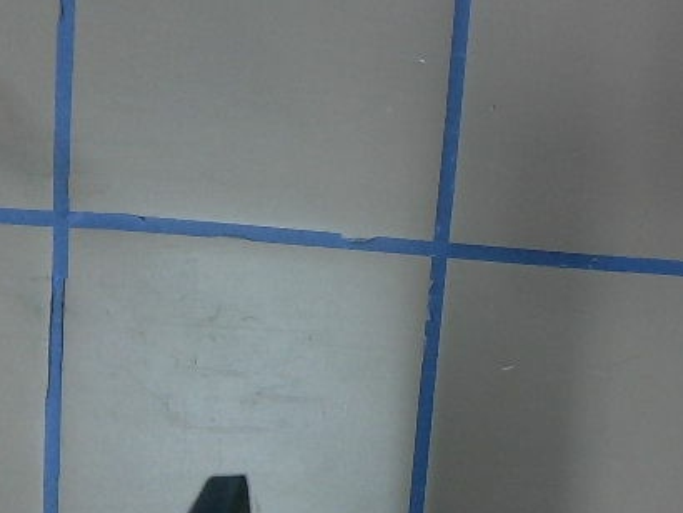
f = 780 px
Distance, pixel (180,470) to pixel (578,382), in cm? ~26.5 cm
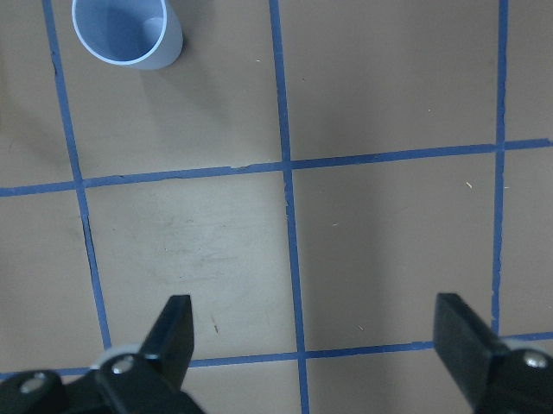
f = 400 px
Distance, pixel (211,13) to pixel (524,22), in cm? ~33.0 cm
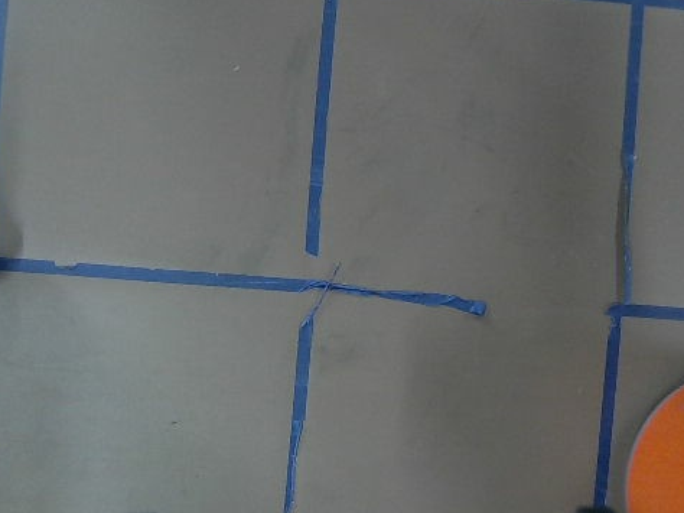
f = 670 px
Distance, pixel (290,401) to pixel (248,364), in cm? ~4.2 cm
